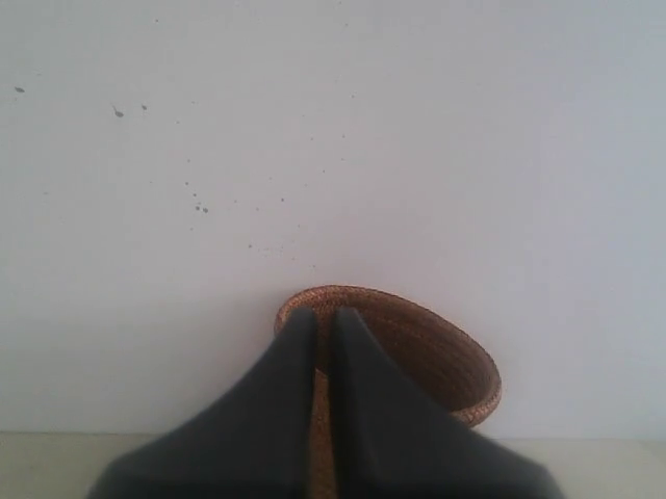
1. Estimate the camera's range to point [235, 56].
About 57.6 cm
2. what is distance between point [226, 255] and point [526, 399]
About 56.4 cm
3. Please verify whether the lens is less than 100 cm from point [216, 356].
Yes
